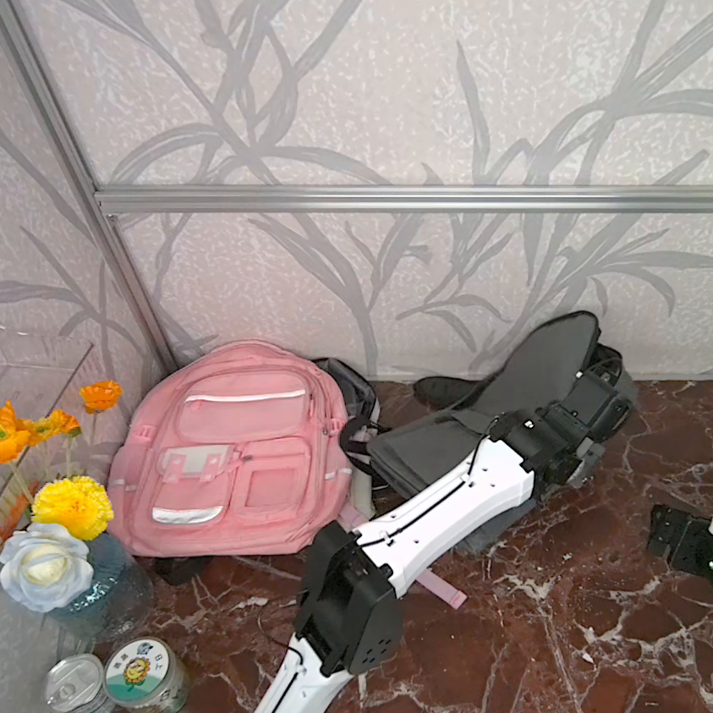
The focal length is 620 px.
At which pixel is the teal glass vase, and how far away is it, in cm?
(115, 597), 84.6 cm
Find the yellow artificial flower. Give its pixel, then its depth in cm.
(80, 503), 68.3 cm
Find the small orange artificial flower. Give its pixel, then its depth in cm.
(101, 394), 75.1 cm
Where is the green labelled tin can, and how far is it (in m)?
(146, 675), 0.786 m
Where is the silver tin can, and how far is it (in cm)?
(75, 684), 80.9 cm
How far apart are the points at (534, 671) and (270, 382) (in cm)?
66.3
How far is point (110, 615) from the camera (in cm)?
92.2
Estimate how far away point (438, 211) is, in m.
1.007
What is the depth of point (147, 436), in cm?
106.9
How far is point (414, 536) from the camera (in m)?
0.560
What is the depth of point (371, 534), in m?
0.557
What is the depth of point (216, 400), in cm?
110.6
